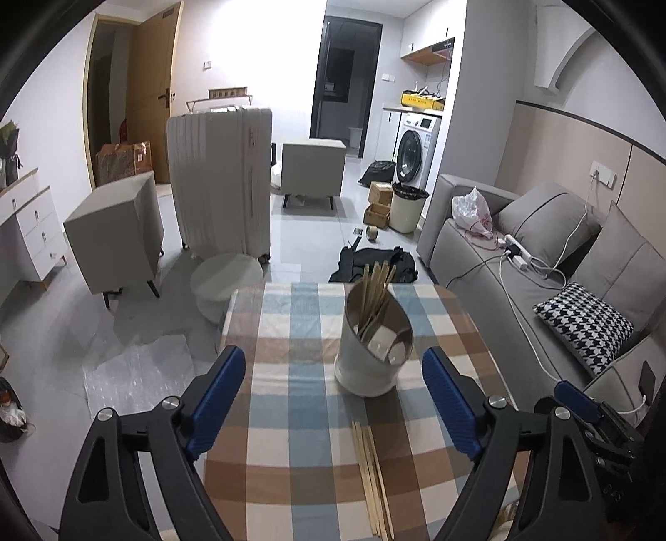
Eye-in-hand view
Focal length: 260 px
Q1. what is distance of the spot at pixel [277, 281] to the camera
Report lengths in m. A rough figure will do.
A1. 1.17 m

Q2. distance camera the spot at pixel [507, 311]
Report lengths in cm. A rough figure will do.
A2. 70 cm

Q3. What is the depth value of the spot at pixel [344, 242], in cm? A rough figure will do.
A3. 151 cm

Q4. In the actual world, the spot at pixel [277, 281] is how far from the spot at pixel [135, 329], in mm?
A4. 687 mm

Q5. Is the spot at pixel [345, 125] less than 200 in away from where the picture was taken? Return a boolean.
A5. true

